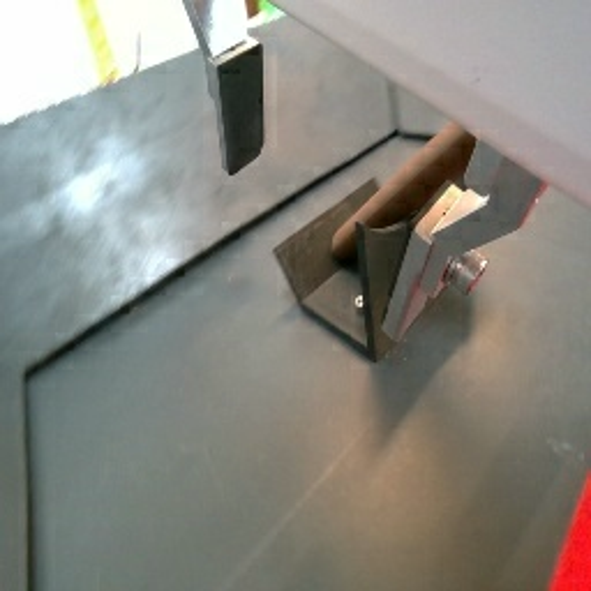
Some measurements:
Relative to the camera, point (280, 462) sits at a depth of 20 centimeters.
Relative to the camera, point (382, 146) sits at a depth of 51 centimeters.
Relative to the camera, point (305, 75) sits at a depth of 50 centimeters.
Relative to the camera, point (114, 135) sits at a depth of 40 centimeters.
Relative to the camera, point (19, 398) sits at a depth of 29 centimeters.
